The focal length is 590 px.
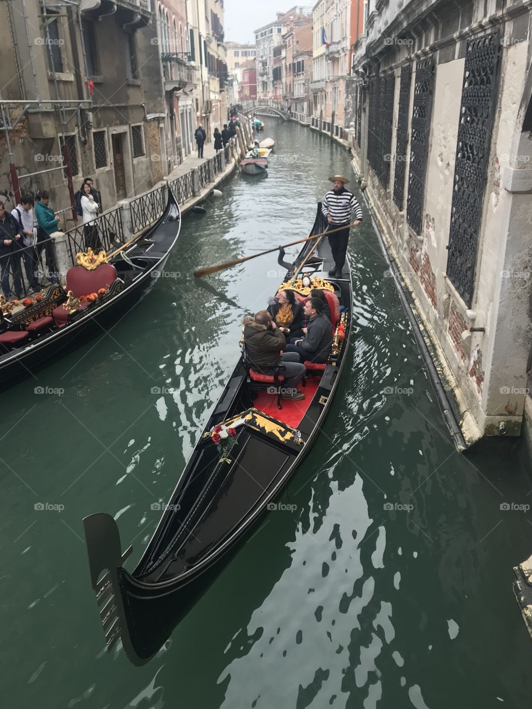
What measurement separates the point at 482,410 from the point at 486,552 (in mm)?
1012

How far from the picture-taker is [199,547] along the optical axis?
293cm

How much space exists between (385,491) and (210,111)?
81.4ft

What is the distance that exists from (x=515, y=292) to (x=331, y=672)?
7.75 feet

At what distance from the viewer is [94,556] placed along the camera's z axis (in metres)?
2.24

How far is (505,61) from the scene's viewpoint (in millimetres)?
3489

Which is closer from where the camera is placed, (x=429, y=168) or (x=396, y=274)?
(x=429, y=168)

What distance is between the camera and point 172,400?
5103 millimetres

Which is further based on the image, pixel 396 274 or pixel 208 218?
pixel 208 218

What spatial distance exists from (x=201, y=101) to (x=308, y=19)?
28.1 metres

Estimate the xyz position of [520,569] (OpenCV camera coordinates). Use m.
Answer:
(1.31, 1.11, 3.01)

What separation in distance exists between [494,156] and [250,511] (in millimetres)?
2657

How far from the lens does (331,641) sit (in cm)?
284

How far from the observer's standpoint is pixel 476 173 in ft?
13.4

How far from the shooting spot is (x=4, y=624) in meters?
2.97

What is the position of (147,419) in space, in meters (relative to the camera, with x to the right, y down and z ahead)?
(-0.97, 0.53, 4.81)

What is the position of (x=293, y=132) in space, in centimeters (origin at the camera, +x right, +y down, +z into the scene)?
(163, -1336, 3532)

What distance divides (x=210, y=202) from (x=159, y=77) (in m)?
2.86

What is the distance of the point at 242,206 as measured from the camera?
1353cm

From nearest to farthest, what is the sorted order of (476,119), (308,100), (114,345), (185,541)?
1. (185,541)
2. (476,119)
3. (114,345)
4. (308,100)

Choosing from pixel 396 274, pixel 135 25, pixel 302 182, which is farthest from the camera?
pixel 302 182

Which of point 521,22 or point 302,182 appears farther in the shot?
point 302,182

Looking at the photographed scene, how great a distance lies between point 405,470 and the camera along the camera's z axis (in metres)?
4.06
